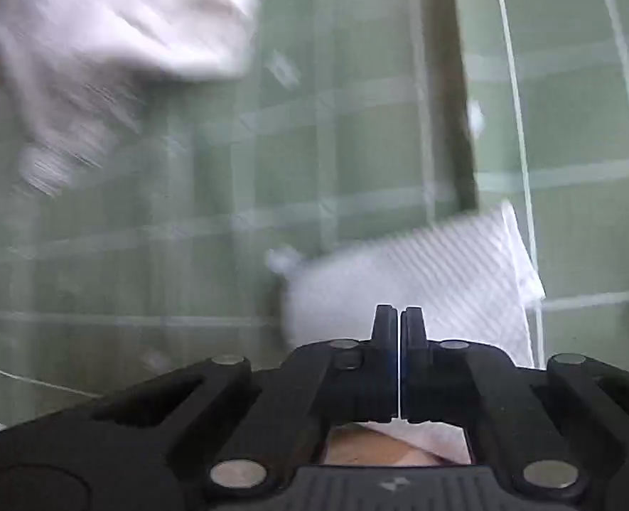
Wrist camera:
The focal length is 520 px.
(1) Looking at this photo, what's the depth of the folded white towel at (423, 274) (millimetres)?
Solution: approximately 191 millimetres
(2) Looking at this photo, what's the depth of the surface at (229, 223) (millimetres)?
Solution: approximately 275 millimetres
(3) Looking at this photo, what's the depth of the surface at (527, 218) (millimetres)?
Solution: approximately 195 millimetres
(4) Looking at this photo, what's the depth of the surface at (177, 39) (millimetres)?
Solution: approximately 230 millimetres
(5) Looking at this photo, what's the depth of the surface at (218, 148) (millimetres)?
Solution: approximately 284 millimetres
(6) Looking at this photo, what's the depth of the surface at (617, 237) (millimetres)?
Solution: approximately 178 millimetres
